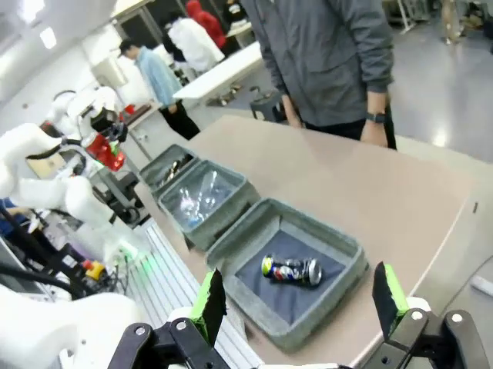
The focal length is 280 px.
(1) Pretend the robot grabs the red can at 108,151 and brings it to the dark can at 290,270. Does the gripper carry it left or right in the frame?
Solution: right
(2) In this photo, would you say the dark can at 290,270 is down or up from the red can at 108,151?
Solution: down
